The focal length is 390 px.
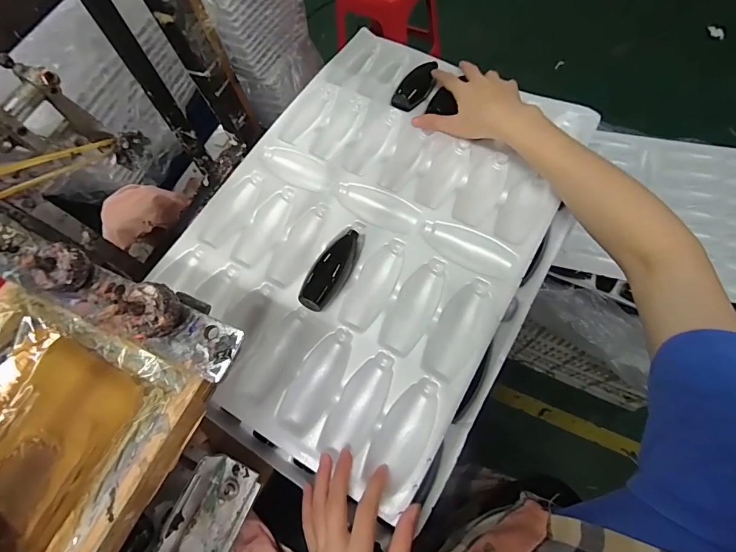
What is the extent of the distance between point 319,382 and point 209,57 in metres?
0.432

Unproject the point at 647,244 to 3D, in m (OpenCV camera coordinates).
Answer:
(0.249, -0.028, 0.349)

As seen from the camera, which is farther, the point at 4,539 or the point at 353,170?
the point at 353,170

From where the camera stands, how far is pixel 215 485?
1.144 ft

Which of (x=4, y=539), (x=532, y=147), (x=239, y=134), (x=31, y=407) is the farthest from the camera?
(x=239, y=134)

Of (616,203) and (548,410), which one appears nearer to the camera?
(616,203)

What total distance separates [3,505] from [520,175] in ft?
1.726

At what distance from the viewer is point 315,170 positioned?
49.5 centimetres

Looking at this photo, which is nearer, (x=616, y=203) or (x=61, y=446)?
(x=61, y=446)

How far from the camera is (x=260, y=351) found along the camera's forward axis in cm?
42.0

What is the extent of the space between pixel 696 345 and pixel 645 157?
84.3 cm

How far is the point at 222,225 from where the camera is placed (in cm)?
48.3

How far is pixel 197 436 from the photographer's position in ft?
1.648

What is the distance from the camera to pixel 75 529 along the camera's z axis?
0.645 ft

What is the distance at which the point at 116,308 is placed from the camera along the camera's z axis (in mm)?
197

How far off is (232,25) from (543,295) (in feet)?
4.431

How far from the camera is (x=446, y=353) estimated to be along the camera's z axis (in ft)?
1.307

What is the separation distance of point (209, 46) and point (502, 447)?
1.101 meters

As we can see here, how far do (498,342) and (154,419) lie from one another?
325 millimetres

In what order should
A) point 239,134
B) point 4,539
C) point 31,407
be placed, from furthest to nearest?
point 239,134 > point 31,407 > point 4,539

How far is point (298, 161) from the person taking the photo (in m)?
0.503

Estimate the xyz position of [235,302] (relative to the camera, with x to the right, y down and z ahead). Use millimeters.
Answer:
(-150, 30, 446)

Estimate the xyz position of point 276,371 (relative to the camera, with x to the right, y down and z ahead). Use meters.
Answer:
(-0.097, 0.102, 0.417)
